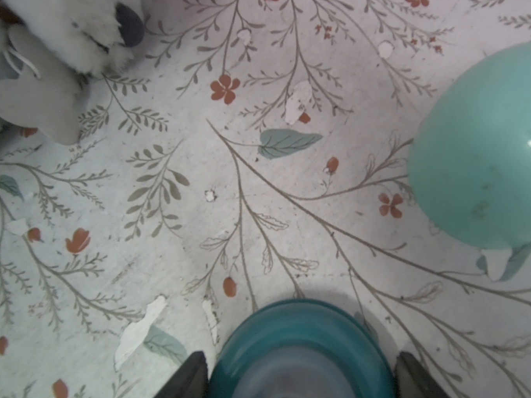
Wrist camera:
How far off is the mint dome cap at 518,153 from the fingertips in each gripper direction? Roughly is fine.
right 0.06 m / up 0.07 m / forward 0.02 m
